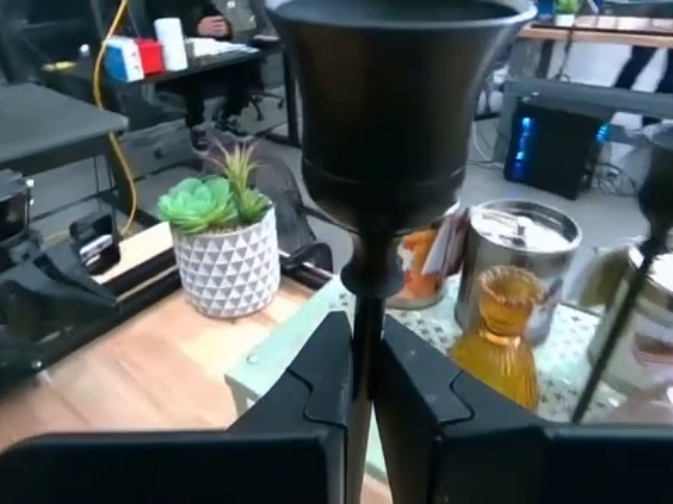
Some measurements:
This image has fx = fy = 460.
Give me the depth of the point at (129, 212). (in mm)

2512 mm

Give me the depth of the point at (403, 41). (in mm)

62 mm

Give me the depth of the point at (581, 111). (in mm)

2688 mm

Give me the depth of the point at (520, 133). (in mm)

2945 mm

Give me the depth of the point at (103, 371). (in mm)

526 mm

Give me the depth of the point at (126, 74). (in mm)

2116 mm

